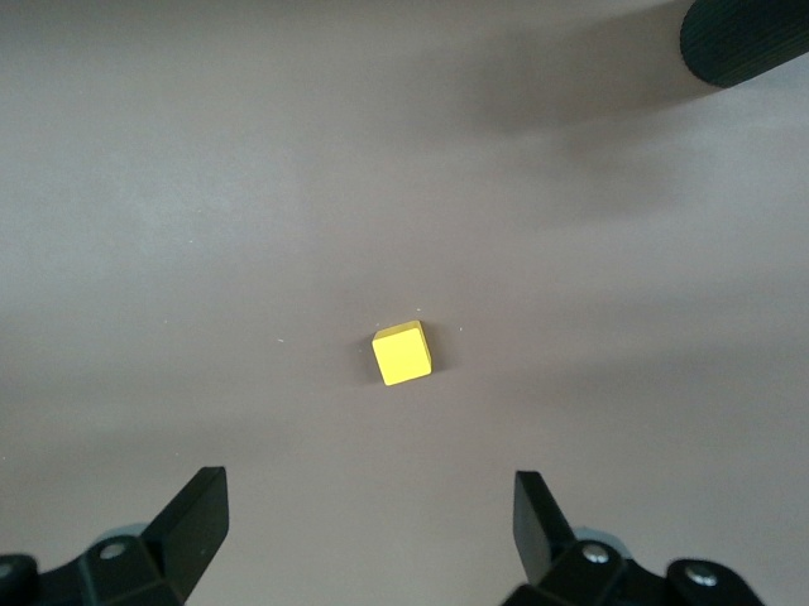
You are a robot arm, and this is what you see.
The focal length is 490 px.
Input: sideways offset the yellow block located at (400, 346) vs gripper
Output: 6 millimetres right
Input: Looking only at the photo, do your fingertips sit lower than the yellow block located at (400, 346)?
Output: yes
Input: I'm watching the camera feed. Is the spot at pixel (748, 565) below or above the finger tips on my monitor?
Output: below
